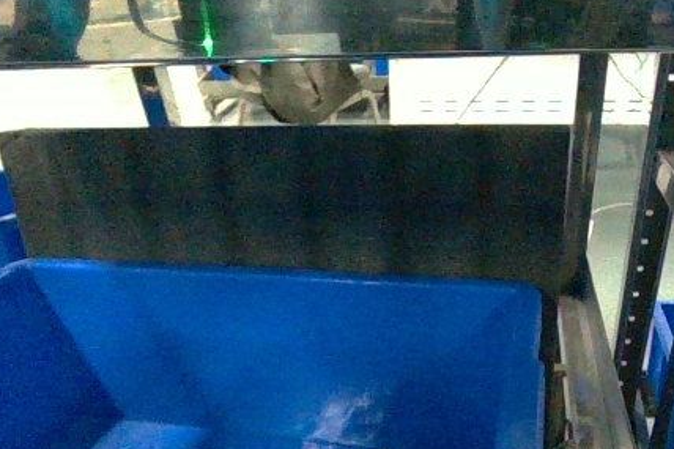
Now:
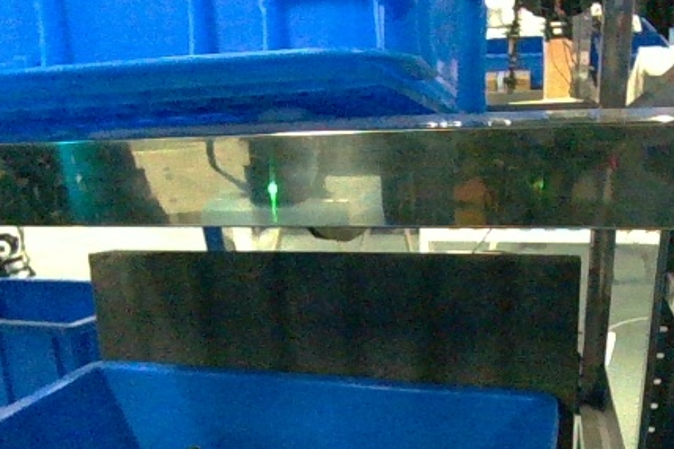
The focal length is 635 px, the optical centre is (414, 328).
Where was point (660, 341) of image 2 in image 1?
[645, 226]
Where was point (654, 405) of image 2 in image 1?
[635, 293]
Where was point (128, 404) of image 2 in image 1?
[63, 306]
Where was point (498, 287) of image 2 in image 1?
[474, 164]
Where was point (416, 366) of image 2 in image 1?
[382, 256]
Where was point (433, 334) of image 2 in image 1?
[401, 220]
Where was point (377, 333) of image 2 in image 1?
[337, 220]
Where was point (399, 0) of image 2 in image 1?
out of view
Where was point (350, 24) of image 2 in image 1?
out of view
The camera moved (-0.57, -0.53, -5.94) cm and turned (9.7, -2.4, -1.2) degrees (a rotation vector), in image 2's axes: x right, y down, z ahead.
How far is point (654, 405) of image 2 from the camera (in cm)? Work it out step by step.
Same point in image 1: (635, 293)
Lens distortion: small
With the camera's turn undone = (635, 293) rotated by (-9.7, 2.4, 1.2) degrees = (666, 406)
Shift in x = 666 - 654 = 12 px
Pixels from centre = 666 - 414 = 252 px
Depth = (focal length · move right - pixels from centre · move ahead) / shift = (635 · (-0.57) - 252 · (-5.94)) / 12 = (-361.95 - (-1496.88)) / 12 = 1134.93 / 12 = 94.6 cm
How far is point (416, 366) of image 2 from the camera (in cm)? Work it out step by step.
Same point in image 1: (382, 256)
Lens distortion: small
With the camera's turn undone = (382, 256) rotated by (-9.7, 2.4, 1.2) degrees = (409, 364)
Shift in x = 409 - 416 = -7 px, too small to triangulate
Depth by eye ≈ 57.4 cm
